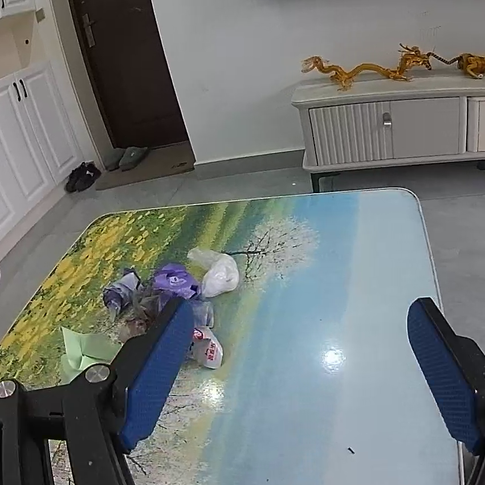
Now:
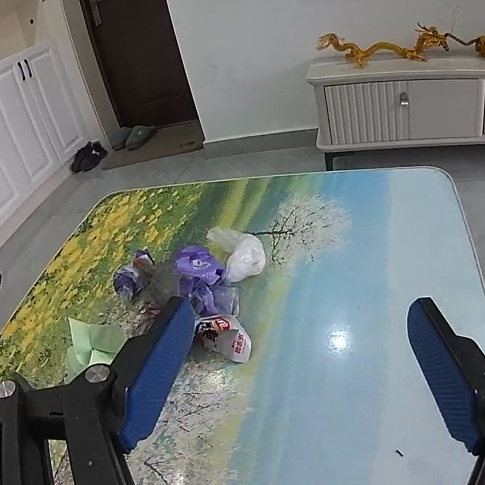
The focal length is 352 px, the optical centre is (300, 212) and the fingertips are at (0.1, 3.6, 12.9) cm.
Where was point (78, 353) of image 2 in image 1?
[71, 360]
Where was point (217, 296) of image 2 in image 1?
[194, 309]
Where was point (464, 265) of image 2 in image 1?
[422, 281]
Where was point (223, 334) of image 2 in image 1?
[198, 343]
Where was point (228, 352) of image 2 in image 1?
[202, 359]
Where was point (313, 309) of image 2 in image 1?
[280, 321]
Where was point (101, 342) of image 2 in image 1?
[92, 350]
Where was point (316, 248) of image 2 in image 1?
[286, 266]
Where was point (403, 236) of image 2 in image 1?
[366, 254]
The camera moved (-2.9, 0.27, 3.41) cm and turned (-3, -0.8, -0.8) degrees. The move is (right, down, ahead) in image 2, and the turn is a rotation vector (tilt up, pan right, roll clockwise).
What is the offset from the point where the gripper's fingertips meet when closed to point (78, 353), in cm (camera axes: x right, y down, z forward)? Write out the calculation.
In image 1: (71, 360)
Lens distortion: too large to triangulate
Estimated depth ≈ 24.1 cm
Right of the camera ≈ -19.2 cm
Down from the camera ≈ 12.2 cm
From the fingertips = (right, down, depth) - fingertips = (-19.2, 12.2, 24.1) - (0.1, 3.6, 12.9) = (-19.3, 8.6, 11.2) cm
Between the fingers? no
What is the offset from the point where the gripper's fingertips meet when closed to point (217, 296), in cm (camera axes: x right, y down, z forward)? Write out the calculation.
In image 1: (194, 309)
Lens distortion: too large to triangulate
Estimated depth ≈ 30.5 cm
Right of the camera ≈ -7.5 cm
Down from the camera ≈ 7.6 cm
From the fingertips = (right, down, depth) - fingertips = (-7.5, 7.6, 30.5) - (0.1, 3.6, 12.9) = (-7.6, 4.0, 17.6) cm
Between the fingers? no
